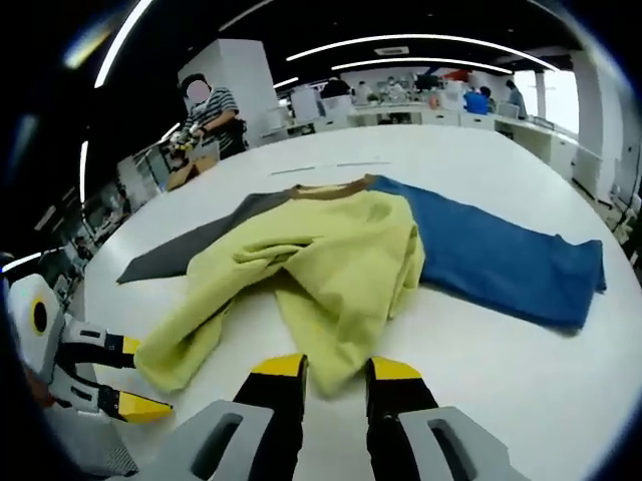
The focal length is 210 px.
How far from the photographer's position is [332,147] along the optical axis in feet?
1.93

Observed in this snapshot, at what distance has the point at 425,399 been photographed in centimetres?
6.4

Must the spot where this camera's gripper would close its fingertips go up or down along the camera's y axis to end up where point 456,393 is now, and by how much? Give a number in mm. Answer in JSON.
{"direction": "down", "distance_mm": 23}

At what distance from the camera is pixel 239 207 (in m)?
0.33

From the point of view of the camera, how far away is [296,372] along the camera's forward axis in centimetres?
8.3

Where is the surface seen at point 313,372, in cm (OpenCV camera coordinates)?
(-1.2, 7.2, 12.0)

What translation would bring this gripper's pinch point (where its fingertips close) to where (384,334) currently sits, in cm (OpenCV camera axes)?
(2.4, -0.5, 0.5)

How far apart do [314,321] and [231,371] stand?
7.5 centimetres

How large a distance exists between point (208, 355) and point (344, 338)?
11.5cm

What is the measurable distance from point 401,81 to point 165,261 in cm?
635.5

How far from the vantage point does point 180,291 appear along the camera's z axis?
0.707ft

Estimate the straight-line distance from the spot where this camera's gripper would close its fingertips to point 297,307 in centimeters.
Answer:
5.5

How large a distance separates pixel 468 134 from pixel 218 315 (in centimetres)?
85.6

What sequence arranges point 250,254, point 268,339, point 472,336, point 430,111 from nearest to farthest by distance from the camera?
point 472,336 < point 268,339 < point 250,254 < point 430,111

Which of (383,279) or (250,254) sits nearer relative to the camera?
(383,279)

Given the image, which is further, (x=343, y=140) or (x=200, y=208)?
(x=343, y=140)

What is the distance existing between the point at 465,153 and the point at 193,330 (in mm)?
576

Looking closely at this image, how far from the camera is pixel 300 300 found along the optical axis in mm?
168

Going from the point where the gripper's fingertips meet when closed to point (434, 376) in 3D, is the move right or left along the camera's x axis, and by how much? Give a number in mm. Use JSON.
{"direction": "right", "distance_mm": 50}

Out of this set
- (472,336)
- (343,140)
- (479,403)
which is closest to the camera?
(479,403)

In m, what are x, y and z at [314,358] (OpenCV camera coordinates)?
(-0.011, 0.065, 0.127)

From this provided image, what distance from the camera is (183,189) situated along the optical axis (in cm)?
82.3

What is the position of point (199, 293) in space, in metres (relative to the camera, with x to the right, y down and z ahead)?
(-0.108, 0.028, 0.148)

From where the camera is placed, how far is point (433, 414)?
0.05m

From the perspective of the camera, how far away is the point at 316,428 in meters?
0.09

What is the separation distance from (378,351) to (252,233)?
0.20 meters
